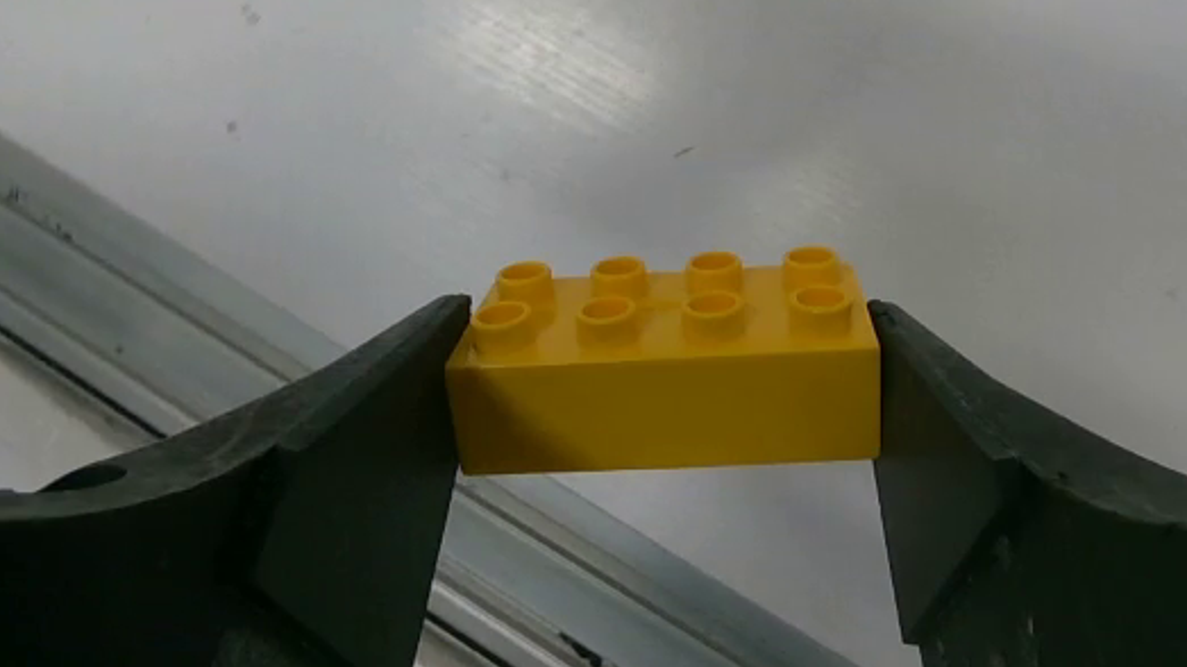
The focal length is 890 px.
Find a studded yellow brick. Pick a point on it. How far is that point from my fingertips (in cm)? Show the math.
Where the fingertips would meet: at (666, 323), depth ≈ 14.9 cm
Studded yellow brick: at (722, 361), depth ≈ 12.1 cm
Forward = object depth − fingertip depth = 12.1 − 14.9 = -2.8 cm
Right of the fingertips ≈ 0.9 cm
Down from the fingertips ≈ 0.2 cm
Distance = √(forward² + right² + down²) = √((-2.8)² + 0.9² + 0.2²) = 2.9 cm
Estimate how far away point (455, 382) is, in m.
0.13
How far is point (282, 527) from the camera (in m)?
0.08
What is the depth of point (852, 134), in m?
0.27
